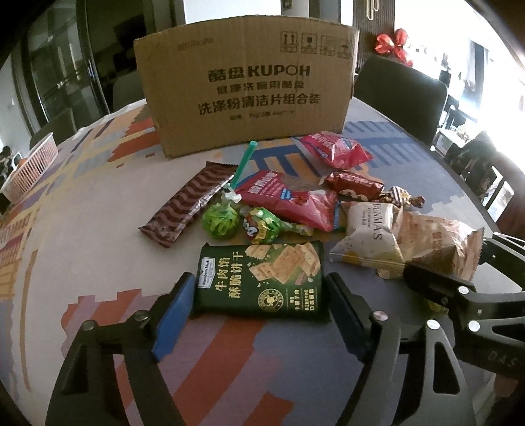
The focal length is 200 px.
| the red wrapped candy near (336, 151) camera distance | 6.6 inches. |
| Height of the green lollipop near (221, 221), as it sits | 1.0 inches. |
